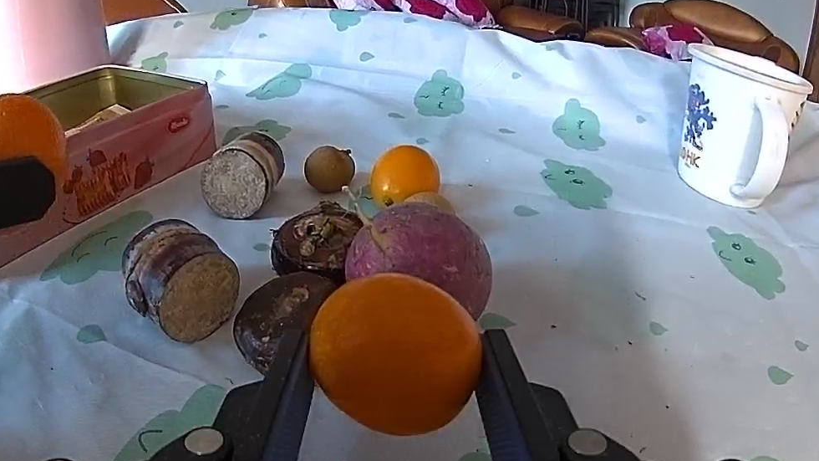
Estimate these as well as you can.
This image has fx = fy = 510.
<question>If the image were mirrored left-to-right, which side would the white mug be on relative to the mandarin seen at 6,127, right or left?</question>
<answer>Left.</answer>
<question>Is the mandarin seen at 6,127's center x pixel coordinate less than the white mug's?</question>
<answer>Yes.</answer>
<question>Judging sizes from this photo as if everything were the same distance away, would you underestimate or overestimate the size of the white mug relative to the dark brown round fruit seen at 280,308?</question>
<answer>Underestimate.</answer>
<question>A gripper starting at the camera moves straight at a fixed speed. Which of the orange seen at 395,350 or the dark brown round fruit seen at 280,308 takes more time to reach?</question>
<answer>The dark brown round fruit.</answer>
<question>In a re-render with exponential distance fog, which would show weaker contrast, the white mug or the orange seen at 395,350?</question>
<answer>The white mug.</answer>
